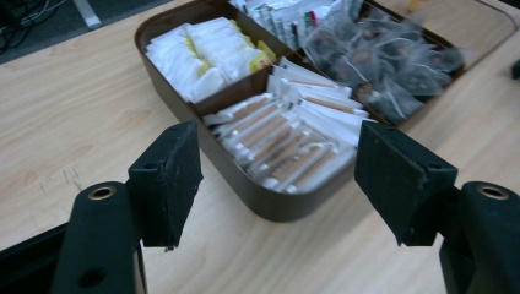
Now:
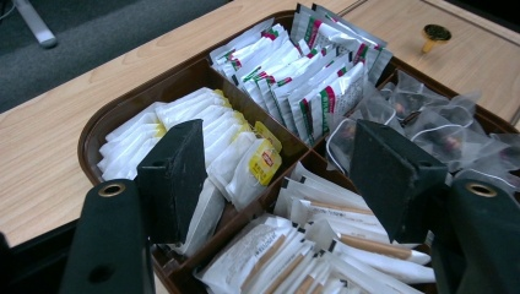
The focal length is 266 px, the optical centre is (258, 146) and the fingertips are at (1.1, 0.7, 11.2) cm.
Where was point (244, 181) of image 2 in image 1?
[245, 73]
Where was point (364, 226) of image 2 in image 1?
[325, 94]
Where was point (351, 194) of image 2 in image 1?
[318, 75]
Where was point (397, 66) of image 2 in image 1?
[371, 5]
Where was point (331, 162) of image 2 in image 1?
[306, 58]
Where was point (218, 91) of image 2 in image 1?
[233, 21]
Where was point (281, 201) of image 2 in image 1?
[269, 85]
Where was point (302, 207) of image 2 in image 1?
[282, 84]
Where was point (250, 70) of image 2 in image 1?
[257, 4]
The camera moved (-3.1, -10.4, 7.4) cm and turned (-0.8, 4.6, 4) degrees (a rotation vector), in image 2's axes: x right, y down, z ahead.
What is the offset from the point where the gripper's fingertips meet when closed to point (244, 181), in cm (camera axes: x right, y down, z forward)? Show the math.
Match in image 1: (245, 73)
Lens distortion: small
Without the rotation = (245, 73) rotated by (0.8, -4.6, -4) degrees = (218, 70)
Parallax in y = 70 - 181 = -111 px
Pixels from centre = 70 - 146 = -76 px
Depth = (focal length * move down - pixels from centre * move ahead) / parallax = (266 * (-10.4) - (-76) * 7.4) / (-111) = (-2766.4 - (-562.4)) / (-111) = -2204 / (-111) = 19.9 cm
Right of the camera = (x - centre x) * depth / focal length = (244 - 258) * 19.9 / 266 = -1.0 cm
Down from the camera = (y - centre y) * depth / focal length = (181 - 146) * 19.9 / 266 = 2.6 cm
From the fingertips = (right, down, depth) - fingertips = (-1.0, 2.6, 19.9) - (1.1, 0.7, 11.2) = (-2.1, 1.9, 8.7) cm
If I closed now, would that point be between the fingertips? no
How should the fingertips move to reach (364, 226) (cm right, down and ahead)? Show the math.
Match in image 1: (325, 94)
Lens distortion: small
Without the rotation = (325, 94) rotated by (0.8, -4.6, -4) degrees = (299, 87)
Parallax in y = 87 - 226 = -139 px
Pixels from centre = 87 - 146 = -59 px
Depth = (focal length * move down - pixels from centre * move ahead) / parallax = (266 * (-10.4) - (-59) * 7.4) / (-139) = (-2766.4 - (-436.6)) / (-139) = -2329.8 / (-139) = 16.8 cm
Right of the camera = (x - centre x) * depth / focal length = (364 - 258) * 16.8 / 266 = 6.7 cm
Down from the camera = (y - centre y) * depth / focal length = (226 - 146) * 16.8 / 266 = 5.1 cm
From the fingertips = (right, down, depth) - fingertips = (6.7, 5.1, 16.8) - (1.1, 0.7, 11.2) = (5.6, 4.4, 5.6) cm
If I closed now, would that point be between the fingertips? no
